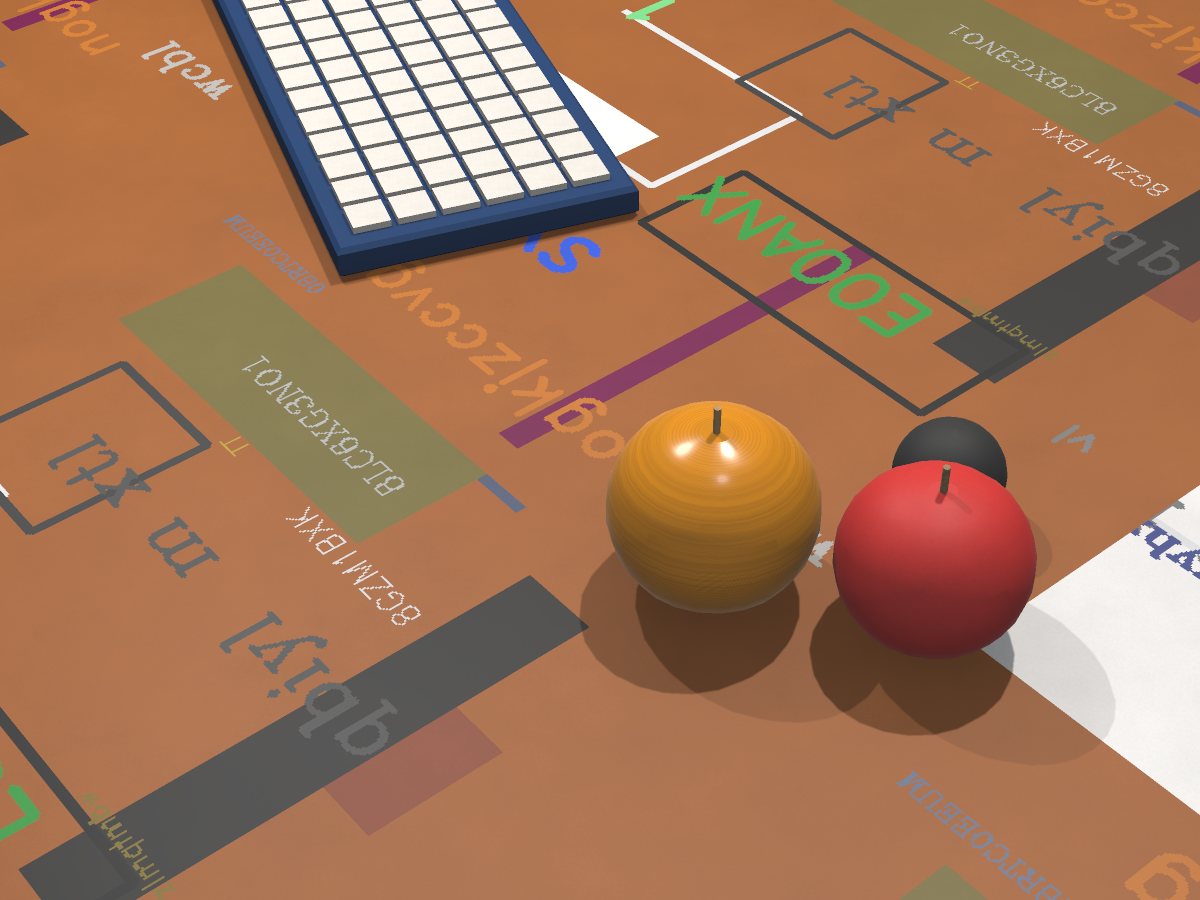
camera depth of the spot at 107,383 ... 79.1 cm
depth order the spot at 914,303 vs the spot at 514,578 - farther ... the spot at 914,303
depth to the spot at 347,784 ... 64.3 cm
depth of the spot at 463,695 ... 67.0 cm
